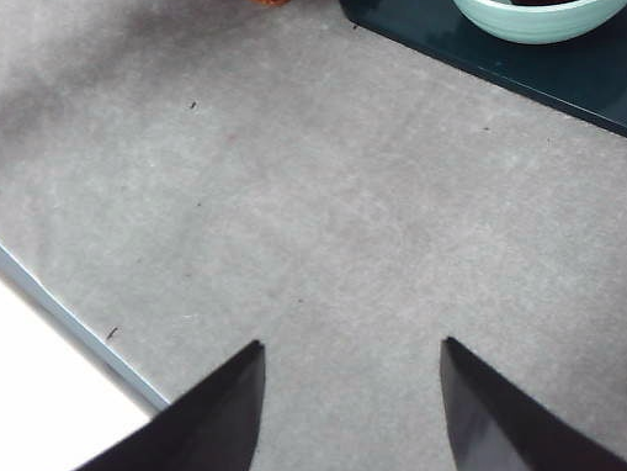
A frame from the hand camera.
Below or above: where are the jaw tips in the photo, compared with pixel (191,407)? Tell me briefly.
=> In the photo, the jaw tips are above pixel (191,407).
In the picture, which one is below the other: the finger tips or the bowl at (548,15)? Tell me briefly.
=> In the picture, the finger tips are below the bowl at (548,15).
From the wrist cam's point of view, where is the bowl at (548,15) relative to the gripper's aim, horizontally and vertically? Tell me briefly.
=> The offset is 9.8 cm to the right and 6.8 cm up.
